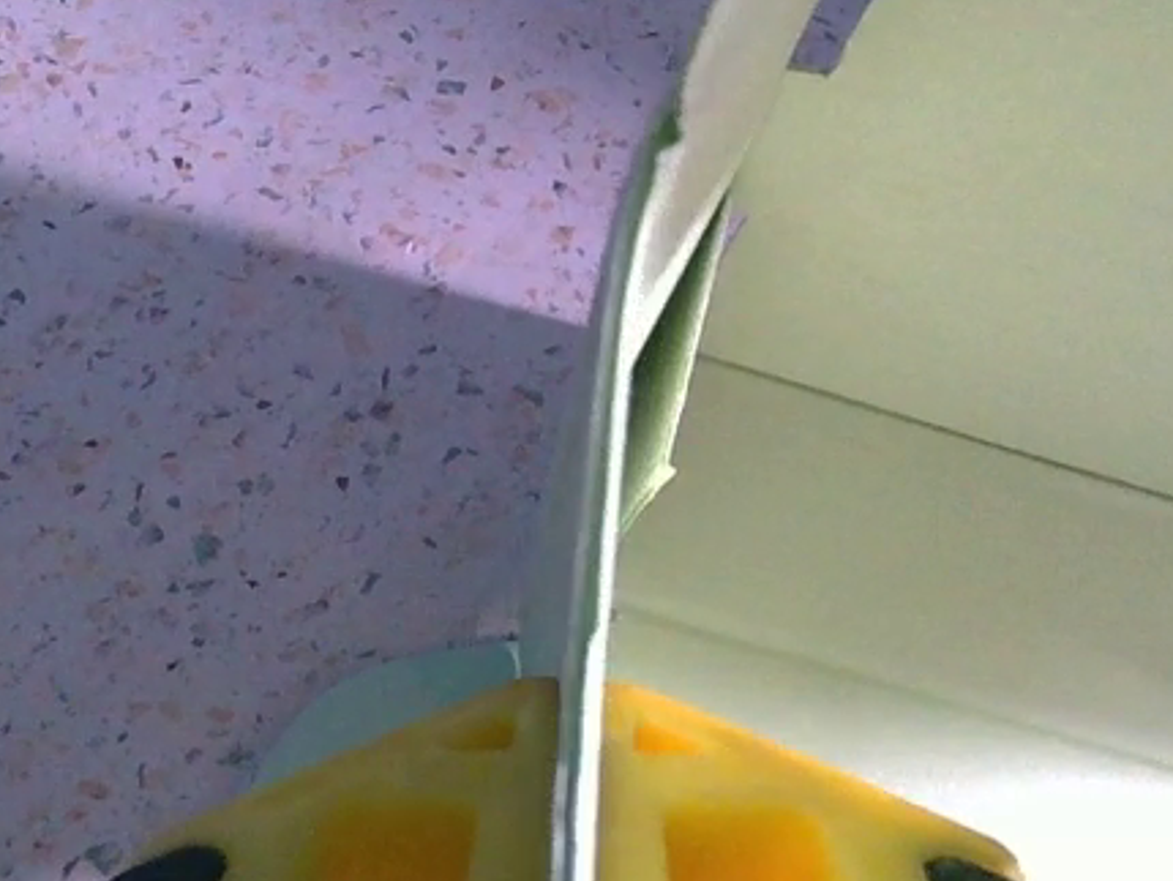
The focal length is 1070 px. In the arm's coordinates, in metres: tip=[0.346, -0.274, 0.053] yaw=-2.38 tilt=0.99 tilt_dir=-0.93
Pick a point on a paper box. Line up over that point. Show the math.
Paper box: pixel (1048, 249)
Where the gripper would land: (513, 798)
Offset right in the image ≈ 0.058 m
Offset up in the image ≈ 0.058 m
Image right, in the arm's axes = (cos(yaw), sin(yaw)) = (cos(-2.38), sin(-2.38)) = (-0.724, -0.690)
Image up, in the arm's axes = (-sin(yaw), cos(yaw)) = (0.690, -0.724)
Move = offset right × image right + offset up × image up = 0.058 × (-0.724, -0.690) + 0.058 × (0.690, -0.724) = (-0.002, -0.082) m
New position = tip + move = (0.346, -0.274) + (-0.002, -0.082) = (0.344, -0.356) m
Length of the move = √((-0.002)² + (-0.082)²) = 0.082 m
Already lined up (within 0.02 m)? 0.082 ≥ 0.02, so no
